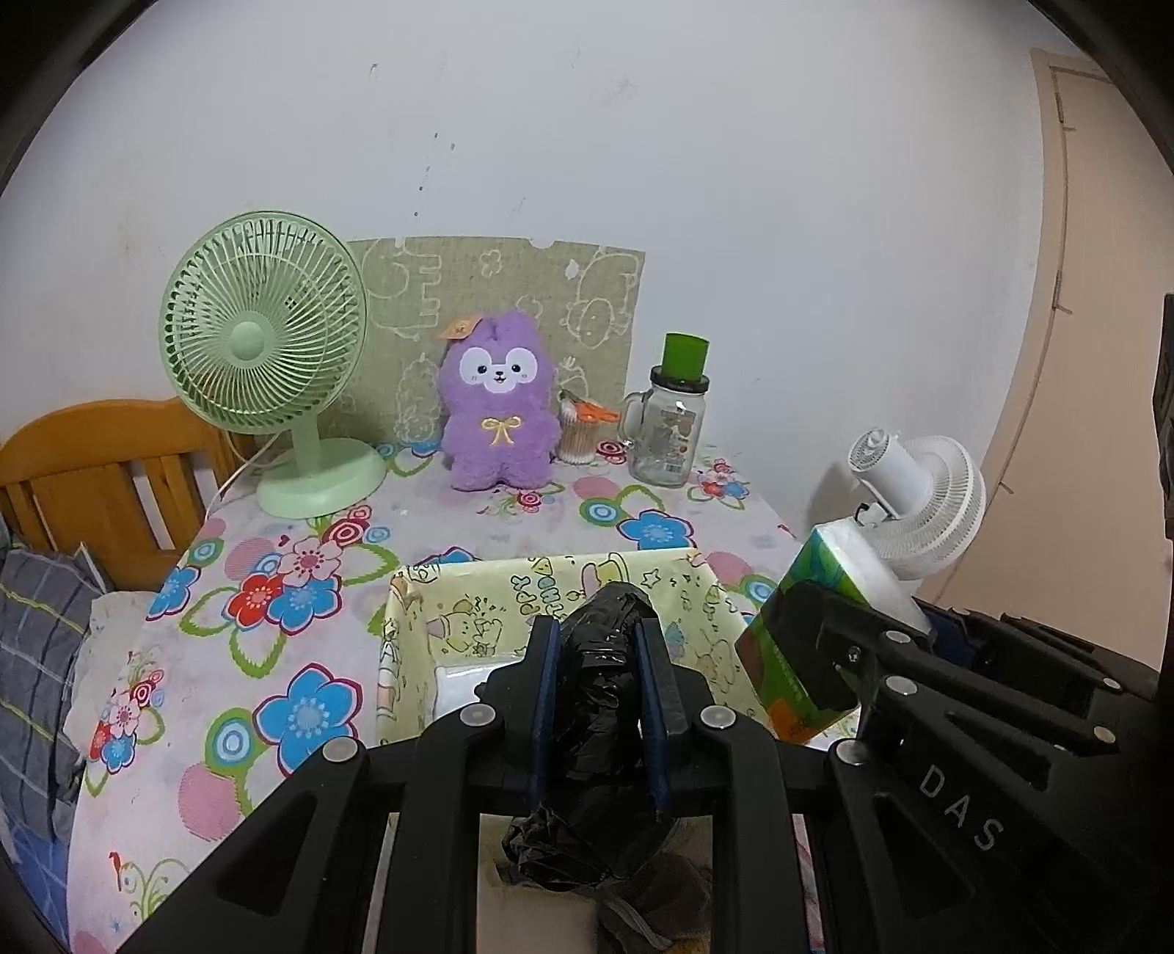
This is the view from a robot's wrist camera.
[request] How far into the scene is the green lid, counting from the camera (mm)? Reply in plain English.
[reply] That's 493 mm.
[request] The purple plush: how wide (mm)? Reply in plain English.
[reply] About 125 mm.
[request] How far is the purple plush from where the picture was taken (mm)? Reply in plain English.
[reply] The purple plush sits about 490 mm away.
[request] What depth would a depth sensor at the camera report for the yellow cartoon-print fabric box (mm)? Reply in plain English.
[reply] The depth is 264 mm.
